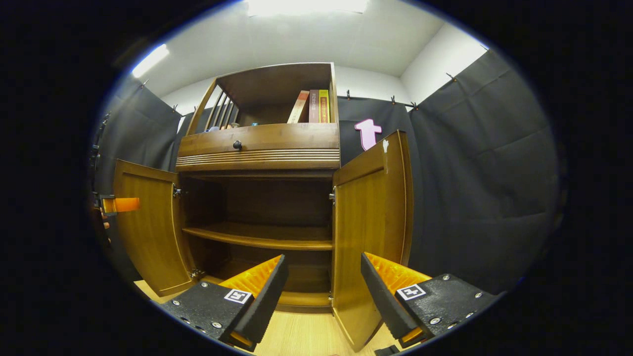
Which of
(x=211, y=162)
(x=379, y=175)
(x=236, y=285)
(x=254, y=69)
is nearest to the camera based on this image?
(x=236, y=285)

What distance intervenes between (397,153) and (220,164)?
460 mm

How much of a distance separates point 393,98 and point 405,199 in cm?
142.7

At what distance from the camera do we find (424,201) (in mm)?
911

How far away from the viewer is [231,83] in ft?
1.984

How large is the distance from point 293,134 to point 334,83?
0.330 metres

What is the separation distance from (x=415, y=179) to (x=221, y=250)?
133.0 cm

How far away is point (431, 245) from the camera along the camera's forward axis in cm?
74.9

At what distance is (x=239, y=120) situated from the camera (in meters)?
0.862

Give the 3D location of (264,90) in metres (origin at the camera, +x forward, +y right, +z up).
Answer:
(0.723, -0.304, 0.585)

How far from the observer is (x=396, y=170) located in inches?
5.58

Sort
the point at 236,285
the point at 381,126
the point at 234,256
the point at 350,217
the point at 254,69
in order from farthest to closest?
1. the point at 381,126
2. the point at 234,256
3. the point at 254,69
4. the point at 350,217
5. the point at 236,285

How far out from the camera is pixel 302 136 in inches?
16.99

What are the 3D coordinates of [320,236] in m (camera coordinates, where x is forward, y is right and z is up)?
(0.536, 0.006, -0.222)

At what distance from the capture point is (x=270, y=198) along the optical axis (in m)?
0.809

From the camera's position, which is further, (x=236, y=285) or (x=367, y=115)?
(x=367, y=115)

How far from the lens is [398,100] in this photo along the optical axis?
112.5 centimetres

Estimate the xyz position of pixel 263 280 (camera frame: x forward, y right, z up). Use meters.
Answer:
(0.094, -0.042, -0.086)

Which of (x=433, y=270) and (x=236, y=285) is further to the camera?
(x=433, y=270)

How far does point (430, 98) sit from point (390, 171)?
1.286 meters

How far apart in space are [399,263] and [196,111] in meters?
0.806

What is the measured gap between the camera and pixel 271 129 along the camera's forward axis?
1.434 feet

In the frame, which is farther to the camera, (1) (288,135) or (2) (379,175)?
(1) (288,135)
